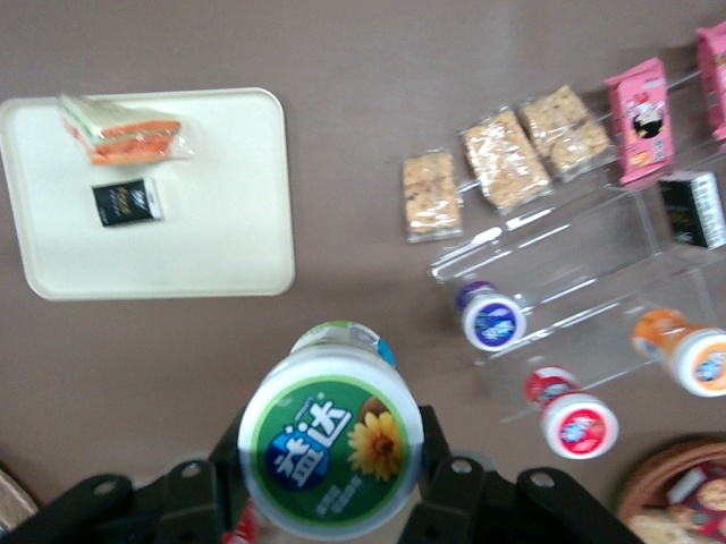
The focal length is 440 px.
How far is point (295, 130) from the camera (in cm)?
55.6
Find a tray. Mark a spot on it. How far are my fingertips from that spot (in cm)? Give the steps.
Where the fingertips would meet: at (340, 422), depth ≈ 15.5 cm
Tray: at (220, 243), depth ≈ 58.7 cm
Forward = object depth - fingertip depth = 58.7 - 15.5 = 43.2 cm
Right of the fingertips ≈ -18.8 cm
Down from the fingertips ≈ -9.3 cm
Distance = sqrt(forward^2 + right^2 + down^2) = sqrt(43.2^2 + (-18.8)^2 + (-9.3)^2) = 48.0 cm
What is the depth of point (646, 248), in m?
0.553
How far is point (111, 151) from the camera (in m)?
0.490
